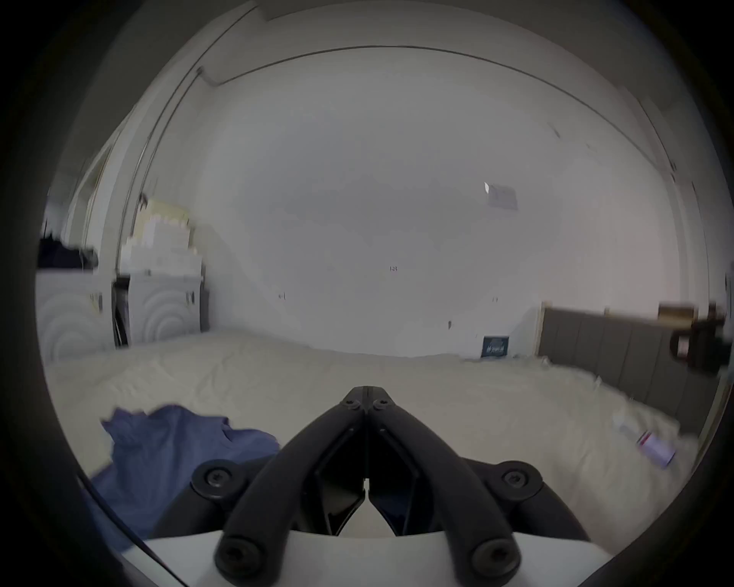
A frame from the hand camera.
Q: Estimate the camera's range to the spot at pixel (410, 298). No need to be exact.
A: The spot at pixel (410, 298) sits about 46 in away.
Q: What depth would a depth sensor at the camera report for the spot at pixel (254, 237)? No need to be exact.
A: I'd say 49 in.
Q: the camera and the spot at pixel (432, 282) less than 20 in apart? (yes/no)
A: No
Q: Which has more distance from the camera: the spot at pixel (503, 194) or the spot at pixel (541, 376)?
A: The spot at pixel (503, 194) is the farther one.
